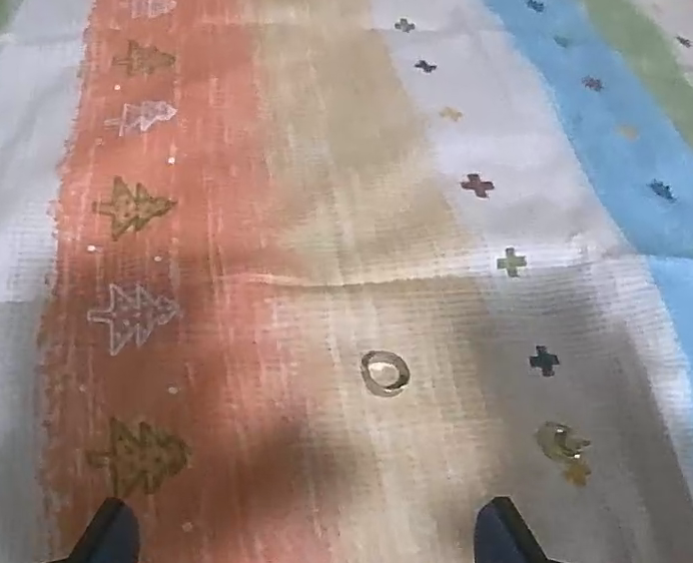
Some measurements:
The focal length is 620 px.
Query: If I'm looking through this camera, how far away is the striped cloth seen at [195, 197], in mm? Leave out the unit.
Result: 314
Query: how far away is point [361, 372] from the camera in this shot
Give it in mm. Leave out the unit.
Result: 272
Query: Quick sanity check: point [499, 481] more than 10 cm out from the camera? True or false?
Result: true
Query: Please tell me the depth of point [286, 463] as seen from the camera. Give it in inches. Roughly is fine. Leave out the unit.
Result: 9
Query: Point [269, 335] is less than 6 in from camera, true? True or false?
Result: false
